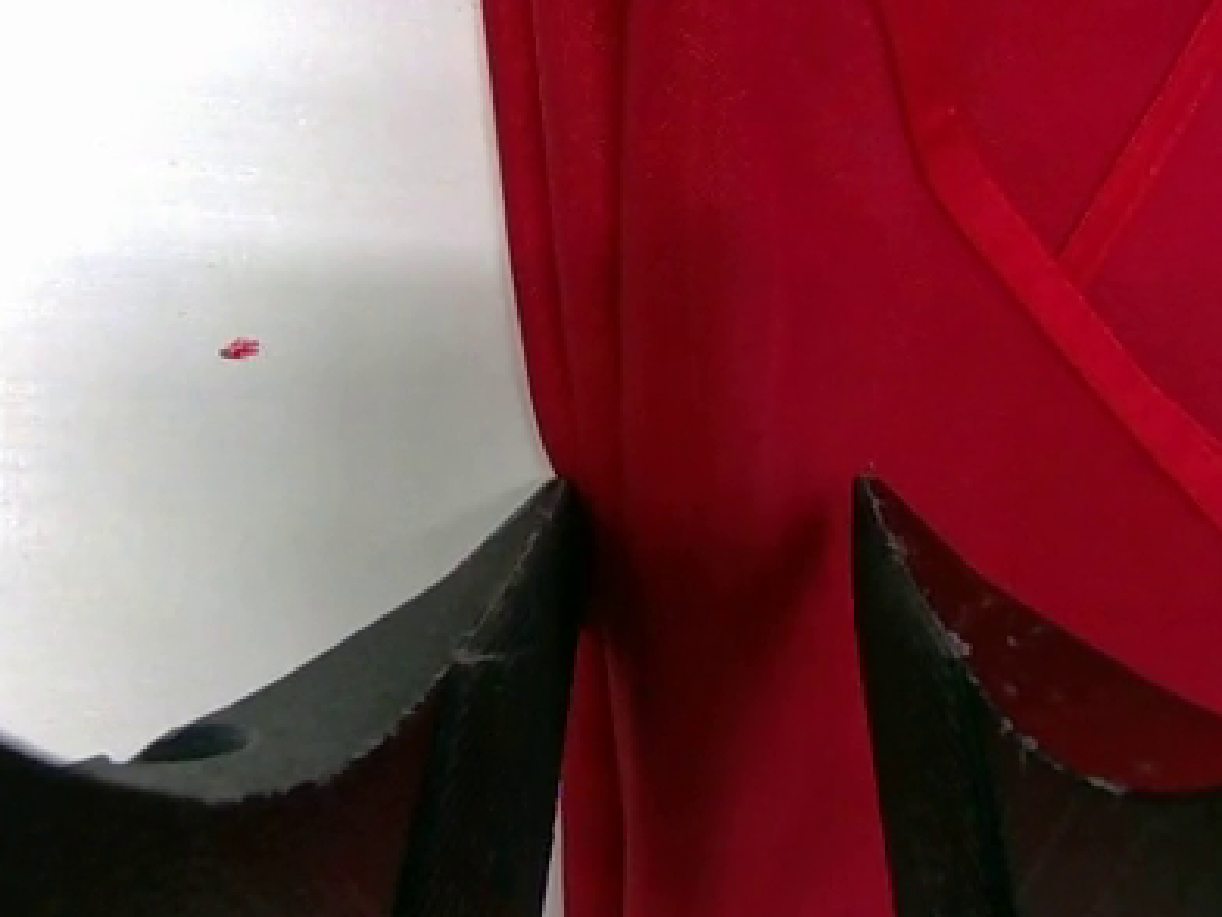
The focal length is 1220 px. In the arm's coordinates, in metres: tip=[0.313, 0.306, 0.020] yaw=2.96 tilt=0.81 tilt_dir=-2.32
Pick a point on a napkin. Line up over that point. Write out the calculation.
Napkin: pixel (762, 226)
Where the gripper would land: (703, 519)
Error right in the image: about 0.009 m
Error up in the image: about 0.035 m
Image right, in the arm's axes = (cos(yaw), sin(yaw)) = (cos(2.96), sin(2.96)) = (-0.984, 0.181)
Image up, in the arm's axes = (-sin(yaw), cos(yaw)) = (-0.181, -0.984)
Move = error right * image right + error up * image up = 0.009 * (-0.984, 0.181) + 0.035 * (-0.181, -0.984) = (-0.015, -0.033) m
Goal = tip + move = (0.313, 0.306) + (-0.015, -0.033) = (0.298, 0.273) m
Distance to move = sqrt((-0.015)^2 + (-0.033)^2) = 0.036 m
Lined up before moving (within 0.02 m)? 0.036 >= 0.02, so no
